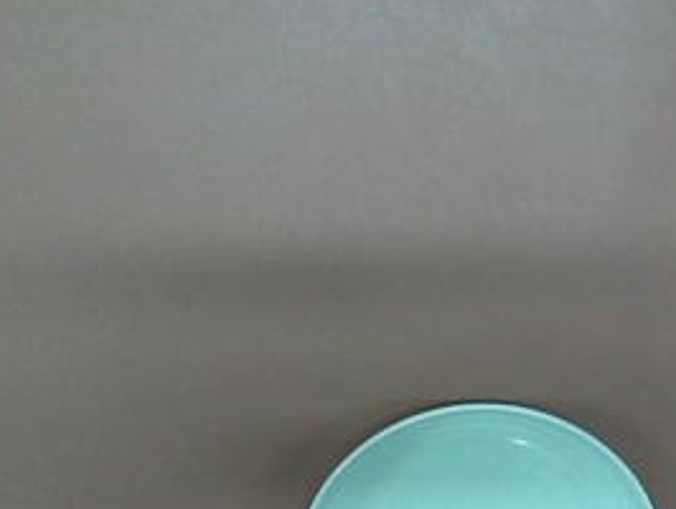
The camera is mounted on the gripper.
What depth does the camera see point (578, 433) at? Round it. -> 49cm
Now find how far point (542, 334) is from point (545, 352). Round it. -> 1cm
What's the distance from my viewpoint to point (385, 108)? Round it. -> 50cm
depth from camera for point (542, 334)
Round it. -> 51cm
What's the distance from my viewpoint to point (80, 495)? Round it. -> 54cm
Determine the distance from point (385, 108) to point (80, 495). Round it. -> 26cm
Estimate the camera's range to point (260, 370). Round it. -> 52cm
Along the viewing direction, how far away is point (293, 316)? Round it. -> 51cm
